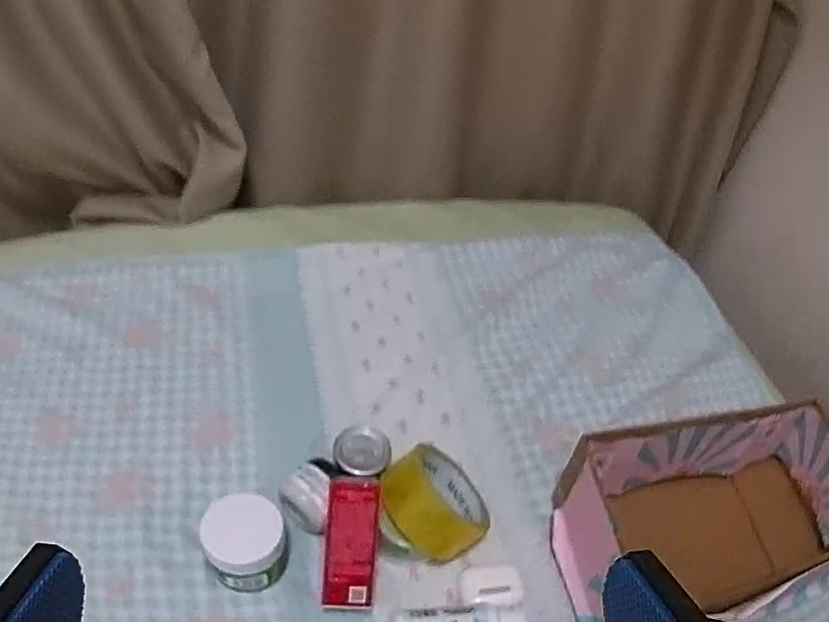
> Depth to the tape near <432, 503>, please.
487mm
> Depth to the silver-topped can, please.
556mm
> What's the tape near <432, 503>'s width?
97mm
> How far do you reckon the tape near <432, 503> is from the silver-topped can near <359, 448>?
97mm
